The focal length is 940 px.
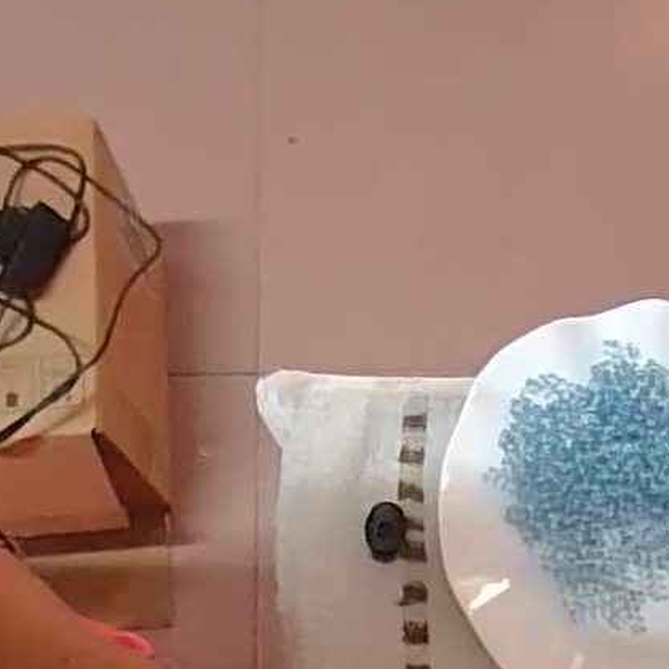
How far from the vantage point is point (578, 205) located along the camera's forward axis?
1806mm

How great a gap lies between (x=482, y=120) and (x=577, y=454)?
144.7cm

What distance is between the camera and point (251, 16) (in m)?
1.622

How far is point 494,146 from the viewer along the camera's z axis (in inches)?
70.22

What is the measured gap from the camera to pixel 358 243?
1.981m

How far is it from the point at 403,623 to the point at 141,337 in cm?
54.0

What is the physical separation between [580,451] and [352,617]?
0.387 feet

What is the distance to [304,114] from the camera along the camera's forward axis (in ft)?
6.006

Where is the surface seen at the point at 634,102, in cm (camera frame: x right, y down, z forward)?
(51.1, -37.7, 165.0)

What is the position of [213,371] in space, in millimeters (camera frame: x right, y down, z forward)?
(-121, 43, 980)

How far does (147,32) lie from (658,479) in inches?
58.66

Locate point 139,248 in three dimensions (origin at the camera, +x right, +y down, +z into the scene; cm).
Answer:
(-15.5, -6.2, 81.3)

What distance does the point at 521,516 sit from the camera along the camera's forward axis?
0.382 meters

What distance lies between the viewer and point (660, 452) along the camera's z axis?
14.54 inches

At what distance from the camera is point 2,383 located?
0.732 metres

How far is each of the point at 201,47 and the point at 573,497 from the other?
144.4 cm

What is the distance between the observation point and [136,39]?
1.710 m
